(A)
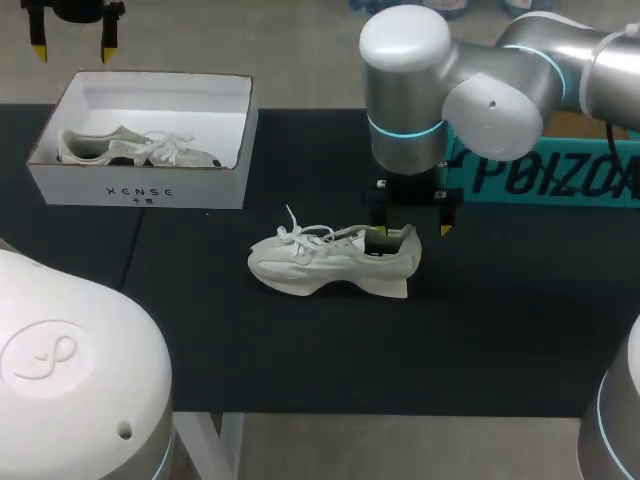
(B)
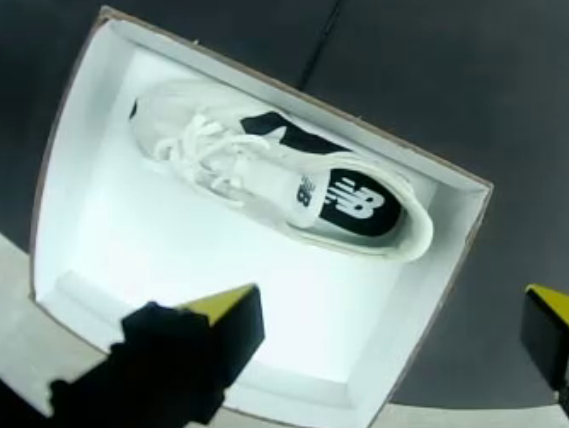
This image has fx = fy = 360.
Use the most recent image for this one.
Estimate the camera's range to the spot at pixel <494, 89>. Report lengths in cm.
approx. 34.4 cm
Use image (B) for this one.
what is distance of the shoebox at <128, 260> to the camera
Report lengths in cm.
approx. 38.9 cm
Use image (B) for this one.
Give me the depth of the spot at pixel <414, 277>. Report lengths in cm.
approx. 35.0 cm
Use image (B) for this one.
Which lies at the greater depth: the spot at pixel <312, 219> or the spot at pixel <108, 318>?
the spot at pixel <108, 318>
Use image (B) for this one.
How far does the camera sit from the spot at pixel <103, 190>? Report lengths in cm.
approx. 37.3 cm
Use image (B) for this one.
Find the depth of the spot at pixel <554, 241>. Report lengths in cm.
approx. 38.3 cm
